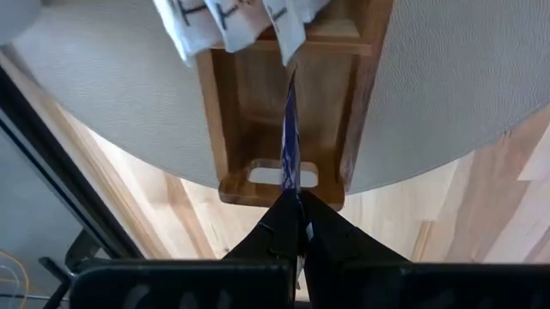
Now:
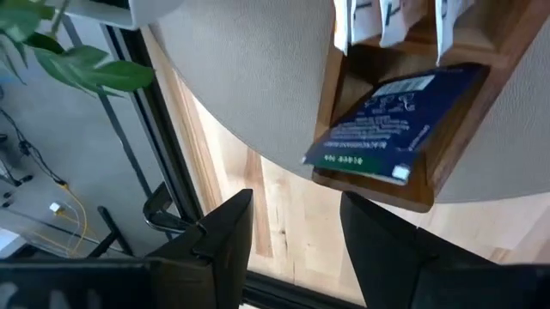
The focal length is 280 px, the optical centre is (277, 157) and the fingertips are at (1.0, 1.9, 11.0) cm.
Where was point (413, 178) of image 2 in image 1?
[322, 178]
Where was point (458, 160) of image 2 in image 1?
[357, 151]
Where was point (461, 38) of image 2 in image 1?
[326, 30]
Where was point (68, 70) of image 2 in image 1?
out of view
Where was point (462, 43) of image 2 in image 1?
[326, 35]
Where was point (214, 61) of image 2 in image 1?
[95, 83]
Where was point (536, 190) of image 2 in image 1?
[440, 161]
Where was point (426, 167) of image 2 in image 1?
[334, 164]
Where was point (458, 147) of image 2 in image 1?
[353, 139]
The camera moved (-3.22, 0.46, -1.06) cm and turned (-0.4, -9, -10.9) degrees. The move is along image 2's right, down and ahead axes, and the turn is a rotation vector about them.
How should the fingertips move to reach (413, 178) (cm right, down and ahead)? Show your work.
Same point in image 1: (322, 178)
Lens distortion: small
Corrected for the turn = (322, 178) rotated by (0.4, 9, 10.9) degrees = (363, 190)
Parallax in x = 363 - 413 = -50 px
Pixels from centre = 363 - 277 = 86 px
Depth = (focal length * move right - pixels from centre * move ahead) / parallax = (280 * (-3.22) - 86 * (-1.06)) / (-50) = (-901.6 - (-91.16)) / (-50) = -810.44 / (-50) = 16.2 cm
Right of the camera = (x - centre x) * depth / focal length = (413 - 277) * 16.2 / 280 = 7.9 cm
Down from the camera = (y - centre y) * depth / focal length = (178 - 157) * 16.2 / 280 = 1.2 cm
From the fingertips = (right, down, depth) - fingertips = (7.9, 1.2, 16.2) - (1.0, 1.9, 11.0) = (6.9, -0.7, 5.2) cm
Between the fingers? no
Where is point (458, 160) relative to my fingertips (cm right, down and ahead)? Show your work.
Same point in image 1: (357, 151)
Lens distortion: small
Corrected for the turn = (357, 151) rotated by (0.4, 9, 10.9) degrees = (407, 169)
Parallax in x = 407 - 458 = -51 px
Pixels from centre = 407 - 277 = 130 px
Depth = (focal length * move right - pixels from centre * move ahead) / parallax = (280 * (-3.22) - 130 * (-1.06)) / (-51) = (-901.6 - (-137.8)) / (-51) = -763.8 / (-51) = 15.0 cm
Right of the camera = (x - centre x) * depth / focal length = (458 - 277) * 15.0 / 280 = 9.7 cm
Down from the camera = (y - centre y) * depth / focal length = (160 - 157) * 15.0 / 280 = 0.2 cm
From the fingertips = (right, down, depth) - fingertips = (9.7, 0.2, 15.0) - (1.0, 1.9, 11.0) = (8.7, -1.7, 4.0) cm
Between the fingers? no
